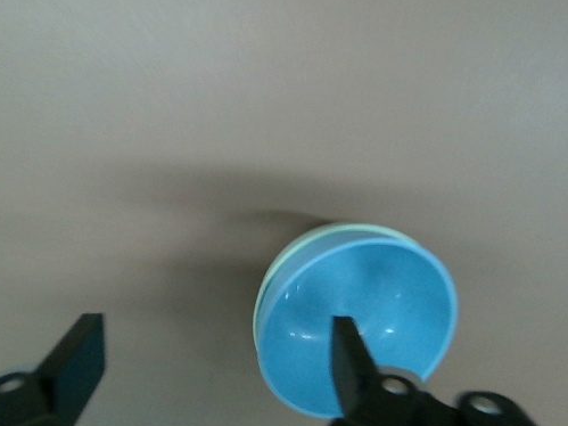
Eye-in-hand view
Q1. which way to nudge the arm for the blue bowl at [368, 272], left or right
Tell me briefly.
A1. With the gripper as reference, the blue bowl at [368, 272] sits to the right.

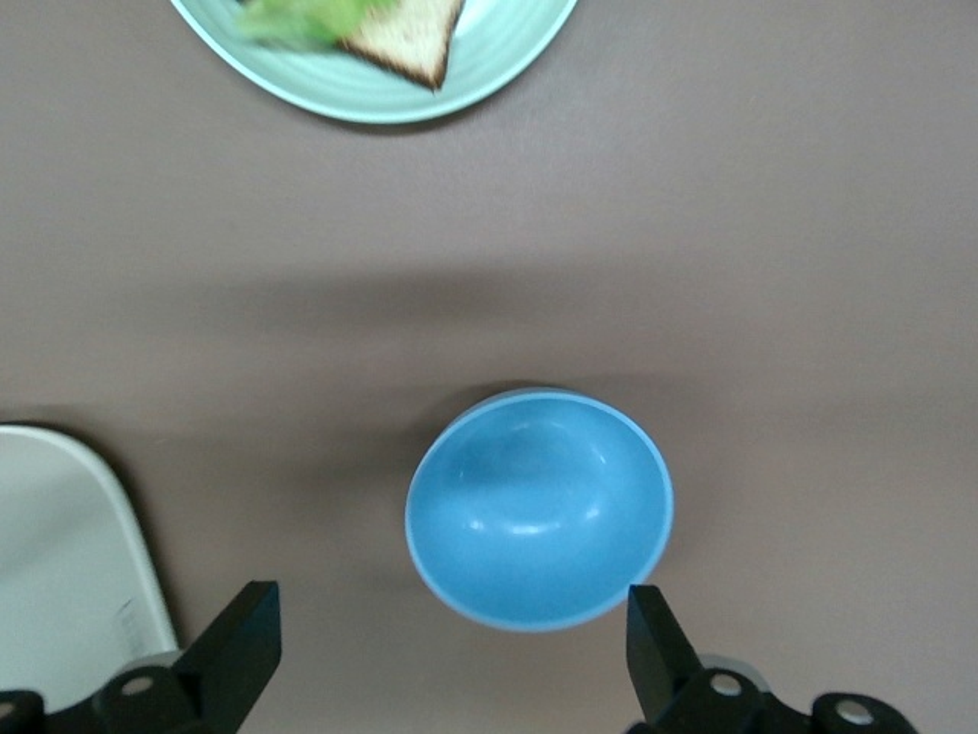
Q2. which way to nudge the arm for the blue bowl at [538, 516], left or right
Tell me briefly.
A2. With the gripper as reference, the blue bowl at [538, 516] sits to the right.

